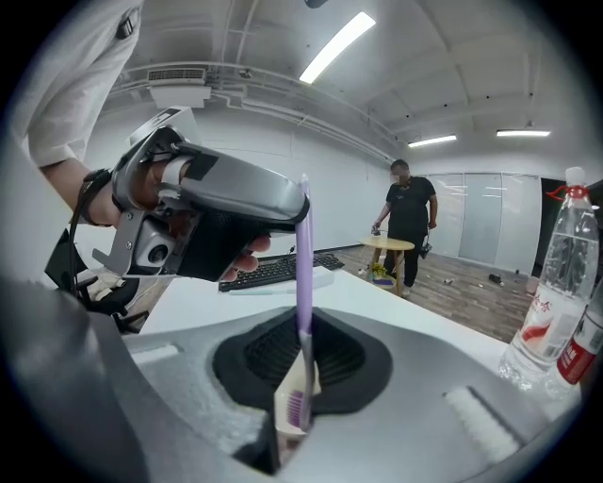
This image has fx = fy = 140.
- What's the distance from my viewpoint to the spot at pixel (389, 202)? Roughly is fine.
- About 1.5 m.
- Estimate depth: the spot at pixel (399, 129). Roughly is fine.
- About 2.9 m.
- Let me know the depth of the spot at pixel (363, 240). Roughly is fine.
- About 1.5 m.
